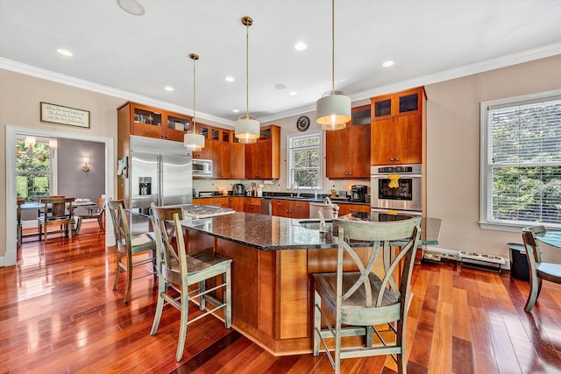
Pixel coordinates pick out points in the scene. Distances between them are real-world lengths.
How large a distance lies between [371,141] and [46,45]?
4699mm

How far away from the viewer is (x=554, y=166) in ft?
9.76

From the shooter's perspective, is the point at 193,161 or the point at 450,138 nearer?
the point at 450,138

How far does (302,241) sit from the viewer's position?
5.08ft

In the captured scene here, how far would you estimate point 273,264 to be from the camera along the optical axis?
1.69 metres

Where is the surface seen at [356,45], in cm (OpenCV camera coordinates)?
(95, -176, 292)

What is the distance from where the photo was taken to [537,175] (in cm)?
307

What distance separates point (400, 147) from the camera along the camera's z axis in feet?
11.9

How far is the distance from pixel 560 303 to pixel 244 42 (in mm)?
4461

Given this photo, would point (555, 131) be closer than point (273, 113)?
Yes

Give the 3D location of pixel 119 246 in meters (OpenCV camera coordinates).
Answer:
(-1.83, 0.68, 2.66)

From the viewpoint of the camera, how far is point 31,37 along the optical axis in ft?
9.14

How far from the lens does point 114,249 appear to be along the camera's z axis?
14.2 ft

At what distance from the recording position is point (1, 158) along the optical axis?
3422mm

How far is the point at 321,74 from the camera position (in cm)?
370

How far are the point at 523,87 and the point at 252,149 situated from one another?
4.96 metres

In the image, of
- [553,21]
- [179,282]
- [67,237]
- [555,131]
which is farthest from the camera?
[67,237]

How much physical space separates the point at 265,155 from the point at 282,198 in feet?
4.23

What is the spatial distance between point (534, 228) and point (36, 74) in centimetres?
679

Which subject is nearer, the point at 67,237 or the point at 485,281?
the point at 485,281

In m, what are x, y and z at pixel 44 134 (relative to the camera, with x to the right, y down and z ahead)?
(-3.80, -0.85, 3.76)

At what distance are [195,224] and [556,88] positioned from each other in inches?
182

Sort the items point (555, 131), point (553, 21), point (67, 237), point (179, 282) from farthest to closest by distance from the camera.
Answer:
point (67, 237)
point (555, 131)
point (553, 21)
point (179, 282)
